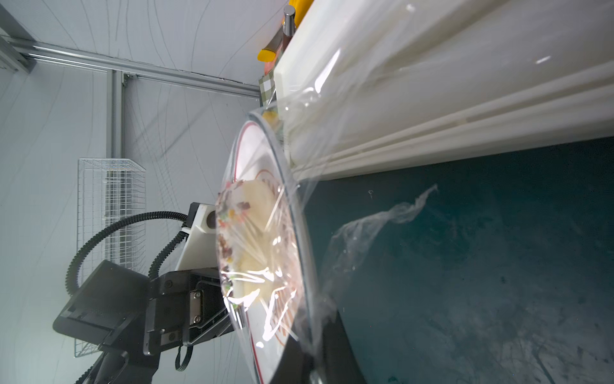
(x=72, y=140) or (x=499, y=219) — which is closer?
(x=499, y=219)

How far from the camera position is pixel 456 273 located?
187mm

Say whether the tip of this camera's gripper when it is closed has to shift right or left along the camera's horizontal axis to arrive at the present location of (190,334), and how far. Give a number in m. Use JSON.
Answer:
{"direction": "left", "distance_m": 0.116}

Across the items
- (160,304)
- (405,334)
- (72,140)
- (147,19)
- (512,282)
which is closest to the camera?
(512,282)

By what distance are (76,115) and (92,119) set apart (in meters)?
0.032

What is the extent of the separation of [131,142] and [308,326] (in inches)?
29.18

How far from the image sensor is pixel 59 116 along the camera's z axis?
0.536m

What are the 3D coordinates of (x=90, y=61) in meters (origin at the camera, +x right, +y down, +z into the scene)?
(-0.555, -0.308, 0.549)

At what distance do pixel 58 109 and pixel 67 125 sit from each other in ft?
0.130

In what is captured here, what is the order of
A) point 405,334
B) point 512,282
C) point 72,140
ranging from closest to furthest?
1. point 512,282
2. point 405,334
3. point 72,140

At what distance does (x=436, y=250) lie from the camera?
7.96 inches

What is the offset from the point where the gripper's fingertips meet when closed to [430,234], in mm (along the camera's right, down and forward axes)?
(113, -11, 112)

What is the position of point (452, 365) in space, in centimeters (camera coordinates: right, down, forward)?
(12.9, 14.5, 19.0)

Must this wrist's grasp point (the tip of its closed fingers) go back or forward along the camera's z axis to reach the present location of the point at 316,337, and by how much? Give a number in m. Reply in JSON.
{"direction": "back", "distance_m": 0.025}

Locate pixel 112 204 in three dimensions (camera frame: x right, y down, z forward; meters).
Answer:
(-0.498, 0.032, 0.547)

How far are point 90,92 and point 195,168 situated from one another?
0.995 ft

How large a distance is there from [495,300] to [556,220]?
0.067 meters

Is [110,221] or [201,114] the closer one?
[110,221]

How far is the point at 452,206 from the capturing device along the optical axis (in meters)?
0.189

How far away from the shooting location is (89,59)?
547 millimetres

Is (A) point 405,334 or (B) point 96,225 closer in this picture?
(A) point 405,334

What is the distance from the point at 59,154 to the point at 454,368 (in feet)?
2.790

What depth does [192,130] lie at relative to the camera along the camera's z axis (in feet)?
2.205

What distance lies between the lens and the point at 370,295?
27.7cm

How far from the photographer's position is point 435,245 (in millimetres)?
203

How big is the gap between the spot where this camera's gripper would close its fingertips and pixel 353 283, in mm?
231

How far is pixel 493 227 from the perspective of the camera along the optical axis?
0.164 metres
